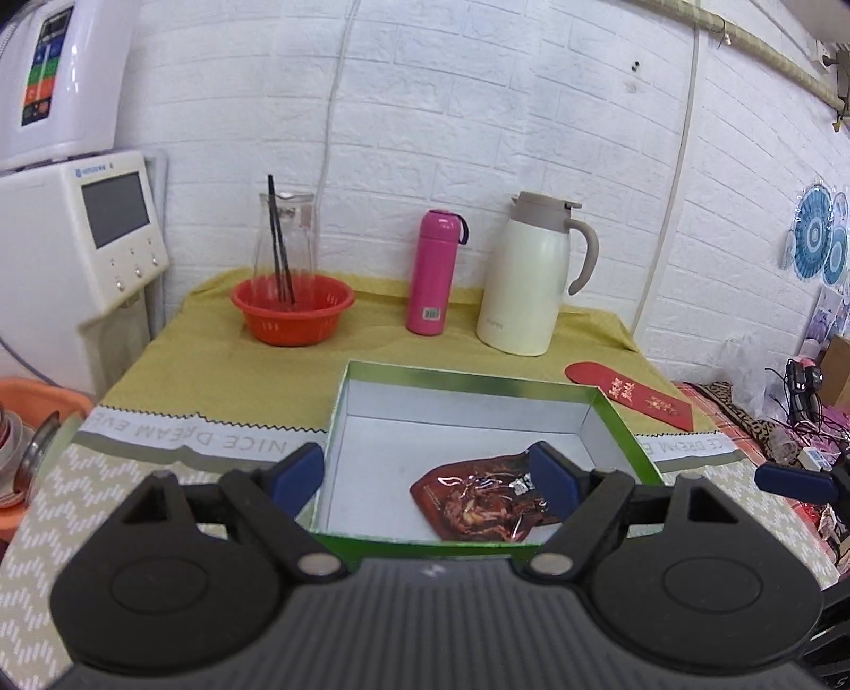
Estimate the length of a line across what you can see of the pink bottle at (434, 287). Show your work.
Real span ≈ 20.1 cm
Edge pixels: (427, 335), (447, 211)
Span in pixels = √((447 - 427)² + (335 - 211)²) = 126 px
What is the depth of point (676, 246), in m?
0.72
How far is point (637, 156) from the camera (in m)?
0.62
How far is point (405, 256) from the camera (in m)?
0.66
